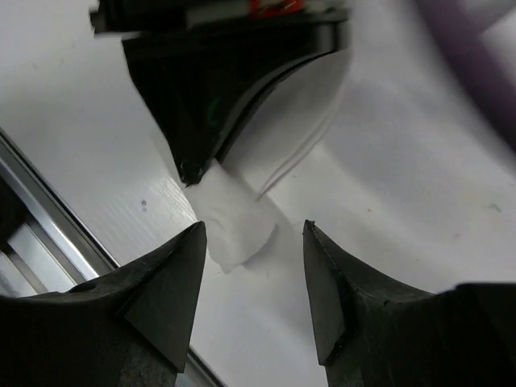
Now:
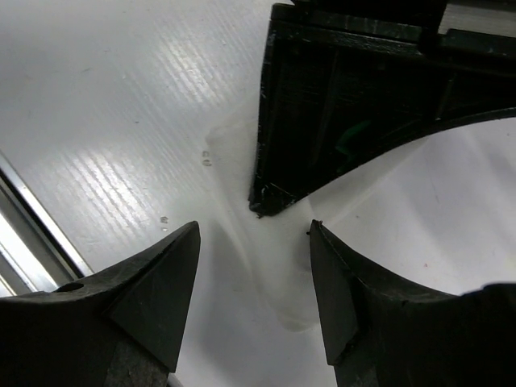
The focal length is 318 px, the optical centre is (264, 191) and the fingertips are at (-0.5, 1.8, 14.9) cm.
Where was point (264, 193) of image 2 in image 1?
[183, 168]
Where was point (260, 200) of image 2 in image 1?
[183, 173]
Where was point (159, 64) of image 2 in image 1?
[126, 97]
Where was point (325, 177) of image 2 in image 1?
[210, 145]
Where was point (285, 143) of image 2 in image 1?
[173, 129]
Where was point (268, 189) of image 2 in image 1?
[184, 164]
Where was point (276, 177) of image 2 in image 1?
[185, 154]
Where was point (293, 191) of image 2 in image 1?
[199, 161]
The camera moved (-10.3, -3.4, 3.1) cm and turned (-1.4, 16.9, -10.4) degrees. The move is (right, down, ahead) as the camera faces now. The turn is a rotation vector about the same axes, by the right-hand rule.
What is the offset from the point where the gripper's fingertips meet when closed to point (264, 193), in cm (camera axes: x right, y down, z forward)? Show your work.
Same point in image 1: (183, 168)
Lens distortion: small
Corrected for the turn = (183, 168) rotated by (1.4, -16.9, 10.4) degrees = (79, 131)
Parallax in x = 79 - 264 = -185 px
Pixels from centre = 79 - 264 = -185 px
Depth = (focal length · move right - pixels from centre · move ahead) / parallax = (318 · (-10.3) - (-185) · 3.1) / (-185) = (-3275.4 - (-573.5)) / (-185) = -2701.9 / (-185) = 14.6 cm
Right of the camera = (x - centre x) · depth / focal length = (264 - 264) · 14.6 / 318 = 0.0 cm
Down from the camera = (y - centre y) · depth / focal length = (193 - 191) · 14.6 / 318 = 0.1 cm
Offset = (right, down, depth) - fingertips = (0.0, 0.1, 14.6) - (-0.5, 1.8, 14.9) = (0.5, -1.7, -0.3) cm
Between the fingers? maybe
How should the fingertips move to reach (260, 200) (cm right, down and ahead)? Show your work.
Same point in image 1: (183, 173)
Lens distortion: small
Corrected for the turn = (183, 173) rotated by (1.4, -16.9, 10.4) degrees = (78, 137)
Parallax in x = 78 - 260 = -182 px
Pixels from centre = 78 - 264 = -186 px
Depth = (focal length · move right - pixels from centre · move ahead) / parallax = (318 · (-10.3) - (-186) · 3.1) / (-182) = (-3275.4 - (-576.6)) / (-182) = -2698.8 / (-182) = 14.8 cm
Right of the camera = (x - centre x) · depth / focal length = (260 - 264) · 14.8 / 318 = -0.2 cm
Down from the camera = (y - centre y) · depth / focal length = (200 - 191) · 14.8 / 318 = 0.4 cm
Offset = (right, down, depth) - fingertips = (-0.2, 0.4, 14.8) - (-0.5, 1.8, 14.9) = (0.3, -1.4, -0.1) cm
Between the fingers? maybe
